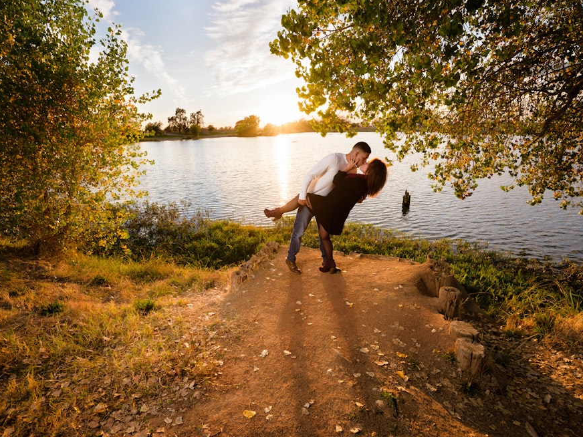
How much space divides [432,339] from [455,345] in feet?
1.46

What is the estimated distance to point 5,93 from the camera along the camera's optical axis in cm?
797

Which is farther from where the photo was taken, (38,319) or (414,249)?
(414,249)

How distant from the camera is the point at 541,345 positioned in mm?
6349

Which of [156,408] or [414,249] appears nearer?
[156,408]

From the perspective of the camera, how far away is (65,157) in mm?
9152

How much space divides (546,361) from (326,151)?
2935 inches

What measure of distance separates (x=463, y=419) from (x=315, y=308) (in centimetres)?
338

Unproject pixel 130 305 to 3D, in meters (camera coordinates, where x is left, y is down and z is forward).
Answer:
(4.03, 2.17, 7.61)

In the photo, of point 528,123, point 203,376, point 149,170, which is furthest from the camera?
point 149,170

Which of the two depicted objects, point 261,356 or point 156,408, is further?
point 261,356

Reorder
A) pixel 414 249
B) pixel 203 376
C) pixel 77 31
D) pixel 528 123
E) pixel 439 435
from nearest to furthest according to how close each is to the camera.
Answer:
1. pixel 439 435
2. pixel 203 376
3. pixel 528 123
4. pixel 77 31
5. pixel 414 249

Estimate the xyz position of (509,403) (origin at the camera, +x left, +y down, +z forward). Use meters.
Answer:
(-3.25, 2.77, 4.77)

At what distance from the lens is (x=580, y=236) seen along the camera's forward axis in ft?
56.3

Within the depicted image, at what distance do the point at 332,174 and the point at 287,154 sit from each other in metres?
73.4

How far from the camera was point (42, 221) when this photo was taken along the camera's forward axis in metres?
10.1

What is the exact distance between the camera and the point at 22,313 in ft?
22.2

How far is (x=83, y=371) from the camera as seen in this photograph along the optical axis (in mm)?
5047

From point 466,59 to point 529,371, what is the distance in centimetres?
535

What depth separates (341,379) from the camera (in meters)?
4.91

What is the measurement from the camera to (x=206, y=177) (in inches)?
1665

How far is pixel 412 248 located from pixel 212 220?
13165 mm

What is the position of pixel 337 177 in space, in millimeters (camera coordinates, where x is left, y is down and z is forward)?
(-1065, -950, 7289)
